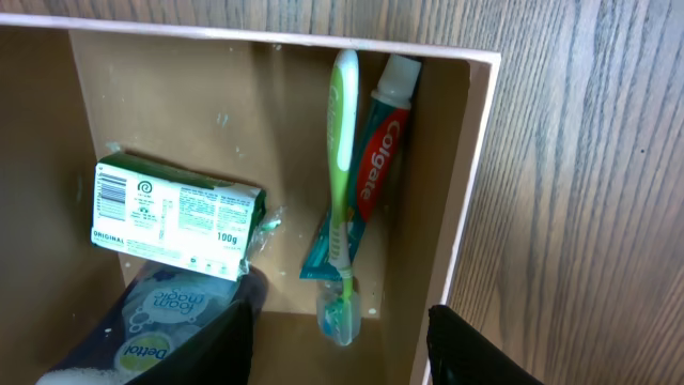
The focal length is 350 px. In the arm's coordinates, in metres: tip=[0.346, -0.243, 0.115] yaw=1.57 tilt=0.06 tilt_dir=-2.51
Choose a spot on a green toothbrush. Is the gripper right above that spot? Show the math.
Green toothbrush: pixel (343, 317)
Spot straight below the gripper: (347, 203)
Gap right in the picture ≈ -0.001 m
Gap up in the picture ≈ -0.089 m
Picture right, in the arm's axes = (cos(yaw), sin(yaw)) = (cos(1.57), sin(1.57)) = (0.001, 1.000)
Picture up, in the arm's axes = (-sin(yaw), cos(yaw)) = (-1.000, 0.001)
Move = gap right · picture right + gap up · picture up = -0.001 · (0.001, 1.000) + (-0.089) · (-1.000, 0.001) = (0.089, -0.001) m
Goal = tip + move = (0.346, -0.243) + (0.089, -0.001) = (0.435, -0.244) m
Distance to move = √(0.089² + (-0.001)²) = 0.089 m
Lined up (within 0.02 m)? 0.089 ≥ 0.02, so no
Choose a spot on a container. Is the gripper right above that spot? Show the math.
Container: pixel (200, 97)
Spot straight below the gripper: (347, 203)
Gap right in the picture ≈ -0.086 m
Gap up in the picture ≈ 0.039 m
Picture right, in the arm's axes = (cos(yaw), sin(yaw)) = (cos(1.57), sin(1.57)) = (0.001, 1.000)
Picture up, in the arm's axes = (-sin(yaw), cos(yaw)) = (-1.000, 0.001)
Move = gap right · picture right + gap up · picture up = -0.086 · (0.001, 1.000) + 0.039 · (-1.000, 0.001) = (-0.039, -0.086) m
Goal = tip + move = (0.346, -0.243) + (-0.039, -0.086) = (0.307, -0.329) m
Distance to move = √((-0.039)² + (-0.086)²) = 0.094 m
Lined up (within 0.02 m)? 0.094 ≥ 0.02, so no
